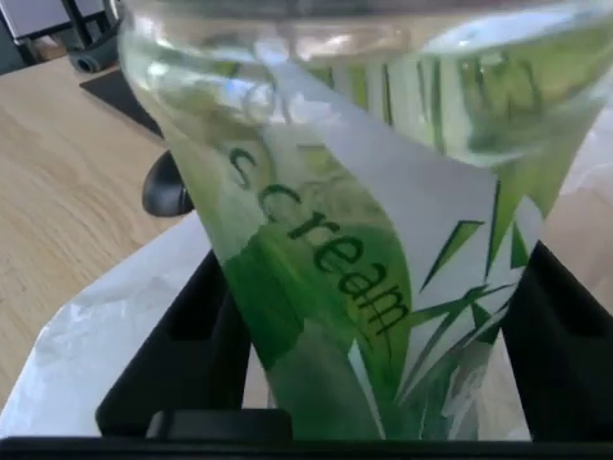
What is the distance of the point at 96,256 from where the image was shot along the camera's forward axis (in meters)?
0.318

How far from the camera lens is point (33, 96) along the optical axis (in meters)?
0.513

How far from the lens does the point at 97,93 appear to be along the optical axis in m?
0.491

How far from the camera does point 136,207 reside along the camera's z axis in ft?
1.159

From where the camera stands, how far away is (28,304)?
29.4 cm

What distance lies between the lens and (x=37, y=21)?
88.8cm

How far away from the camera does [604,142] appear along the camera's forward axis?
0.641ft
